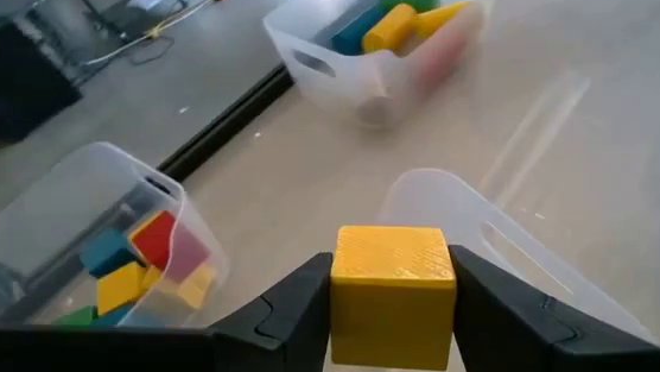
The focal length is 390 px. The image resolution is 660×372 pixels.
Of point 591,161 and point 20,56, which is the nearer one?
point 591,161

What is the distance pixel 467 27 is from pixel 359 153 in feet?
0.515

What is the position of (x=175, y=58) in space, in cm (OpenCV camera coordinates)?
(-95.3, -78.1, 241.0)

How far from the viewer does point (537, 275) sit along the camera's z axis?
23.1 cm

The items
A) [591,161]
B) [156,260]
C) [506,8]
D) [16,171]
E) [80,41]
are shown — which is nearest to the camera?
[156,260]

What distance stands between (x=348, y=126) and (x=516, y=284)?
29.3 centimetres

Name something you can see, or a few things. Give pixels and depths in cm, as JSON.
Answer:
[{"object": "yellow block", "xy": [392, 294], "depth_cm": 8.5}]

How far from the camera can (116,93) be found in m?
2.324

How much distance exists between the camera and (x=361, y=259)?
9.1 cm

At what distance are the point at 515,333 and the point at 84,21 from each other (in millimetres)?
3362

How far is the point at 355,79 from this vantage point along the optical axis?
30.0cm

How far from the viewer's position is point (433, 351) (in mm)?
89

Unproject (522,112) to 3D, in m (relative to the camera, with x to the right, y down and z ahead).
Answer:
(0.162, -0.062, 0.319)

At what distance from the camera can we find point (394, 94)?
324mm

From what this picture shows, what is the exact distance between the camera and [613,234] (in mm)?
236

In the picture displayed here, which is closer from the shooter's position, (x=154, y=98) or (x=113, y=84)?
(x=154, y=98)

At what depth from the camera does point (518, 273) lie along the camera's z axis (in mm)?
235

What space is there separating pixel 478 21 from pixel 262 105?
0.745ft
